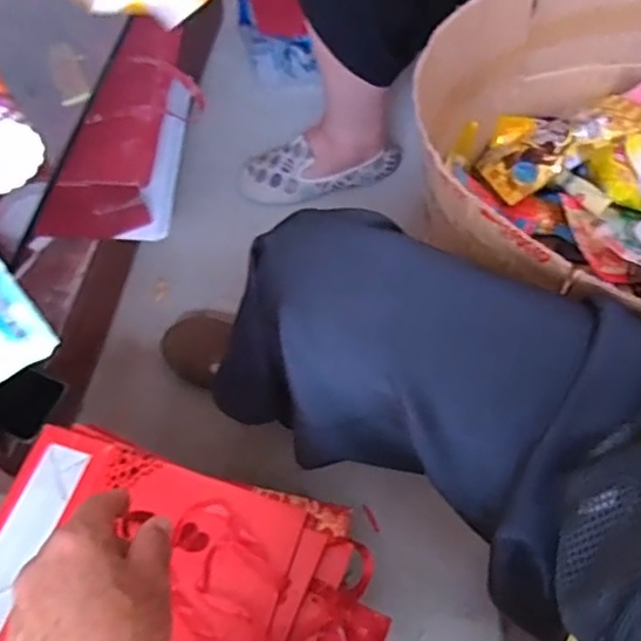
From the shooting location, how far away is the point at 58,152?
80.1cm

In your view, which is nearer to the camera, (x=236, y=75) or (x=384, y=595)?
(x=384, y=595)

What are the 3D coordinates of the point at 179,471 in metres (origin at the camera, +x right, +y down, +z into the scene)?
(-0.125, 0.135, 0.607)

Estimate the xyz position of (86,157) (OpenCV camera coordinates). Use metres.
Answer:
(-0.273, -0.191, 0.779)

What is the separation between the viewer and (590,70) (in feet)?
2.55

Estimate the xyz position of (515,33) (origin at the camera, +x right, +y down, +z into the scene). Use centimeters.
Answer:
(20.3, -30.0, 67.8)

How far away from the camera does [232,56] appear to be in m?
1.12

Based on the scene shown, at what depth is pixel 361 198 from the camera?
3.430 ft

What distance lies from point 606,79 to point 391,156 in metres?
0.34

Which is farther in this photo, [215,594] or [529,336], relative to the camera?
[215,594]

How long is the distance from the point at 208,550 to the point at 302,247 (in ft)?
0.98

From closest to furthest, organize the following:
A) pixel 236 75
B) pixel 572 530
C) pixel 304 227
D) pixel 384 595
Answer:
pixel 572 530 < pixel 304 227 < pixel 384 595 < pixel 236 75

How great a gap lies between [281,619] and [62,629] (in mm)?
296

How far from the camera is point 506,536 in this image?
0.42 m

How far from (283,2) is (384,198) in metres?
0.33

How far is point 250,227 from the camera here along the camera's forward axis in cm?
101.6

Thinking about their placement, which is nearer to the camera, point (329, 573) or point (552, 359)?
point (552, 359)

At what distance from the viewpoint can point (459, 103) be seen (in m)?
0.74

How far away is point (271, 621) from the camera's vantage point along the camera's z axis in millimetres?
546

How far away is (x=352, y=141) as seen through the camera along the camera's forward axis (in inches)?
38.32

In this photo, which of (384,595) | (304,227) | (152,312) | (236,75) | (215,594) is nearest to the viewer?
(304,227)

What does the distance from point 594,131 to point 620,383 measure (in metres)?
0.46

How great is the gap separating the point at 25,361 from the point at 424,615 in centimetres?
55.8
